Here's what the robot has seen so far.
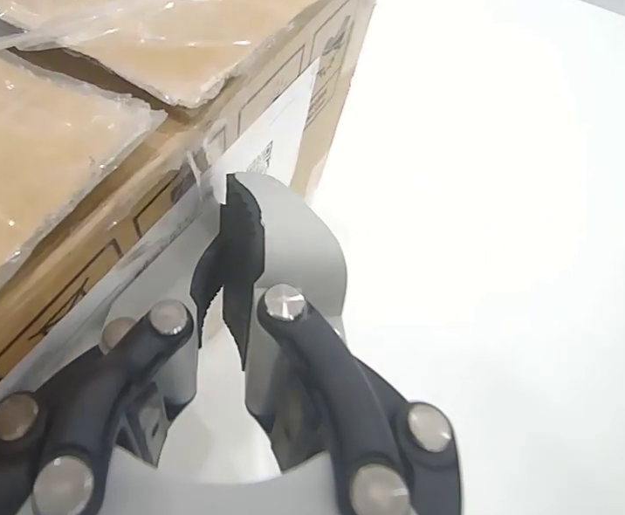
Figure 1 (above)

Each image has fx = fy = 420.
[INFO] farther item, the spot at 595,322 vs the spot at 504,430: The spot at 595,322
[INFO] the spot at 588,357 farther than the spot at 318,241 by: 16 centimetres
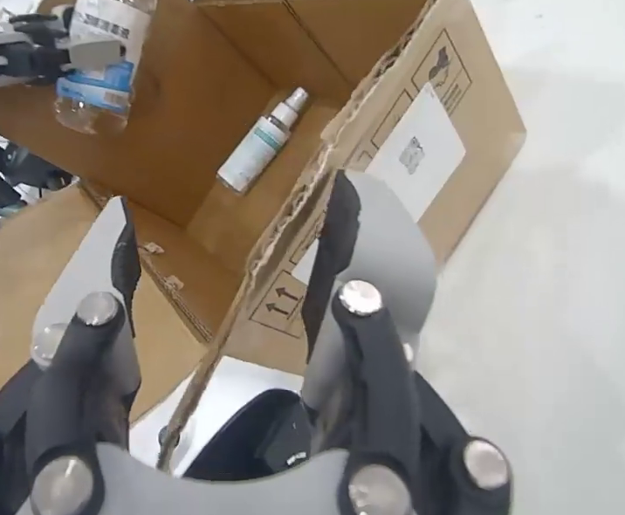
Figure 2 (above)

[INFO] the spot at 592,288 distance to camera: 29 centimetres
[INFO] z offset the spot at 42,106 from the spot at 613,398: 7 centimetres
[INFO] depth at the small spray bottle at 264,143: 45 centimetres
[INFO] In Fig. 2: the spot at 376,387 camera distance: 8 centimetres
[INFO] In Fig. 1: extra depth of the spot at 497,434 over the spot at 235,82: 14 centimetres
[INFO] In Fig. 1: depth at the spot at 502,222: 29 centimetres
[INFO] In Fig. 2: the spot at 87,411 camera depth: 7 centimetres
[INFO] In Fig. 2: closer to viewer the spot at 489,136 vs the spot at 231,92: The spot at 489,136
